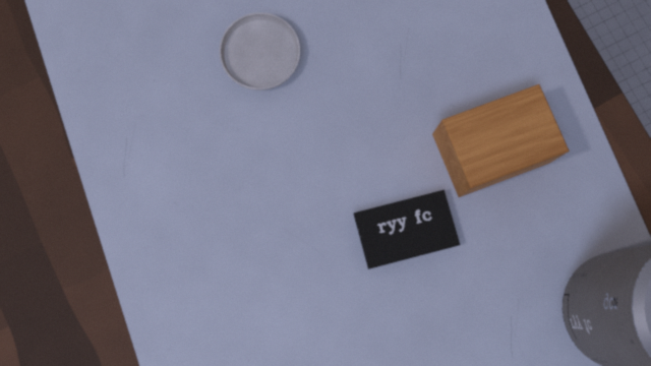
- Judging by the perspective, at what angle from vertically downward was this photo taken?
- approximately 10°
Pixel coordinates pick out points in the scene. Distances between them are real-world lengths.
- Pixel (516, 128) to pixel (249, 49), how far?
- approximately 18.4 centimeters
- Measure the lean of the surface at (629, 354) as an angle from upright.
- approximately 0°
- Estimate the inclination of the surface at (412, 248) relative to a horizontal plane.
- approximately 0°
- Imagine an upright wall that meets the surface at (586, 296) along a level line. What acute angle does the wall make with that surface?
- approximately 0°
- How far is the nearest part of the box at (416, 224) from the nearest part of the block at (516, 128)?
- approximately 0.8 centimeters
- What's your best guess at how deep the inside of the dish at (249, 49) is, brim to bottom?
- approximately 0.7 centimeters
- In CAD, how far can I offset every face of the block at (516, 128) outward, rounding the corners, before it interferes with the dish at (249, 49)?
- approximately 10.1 centimeters
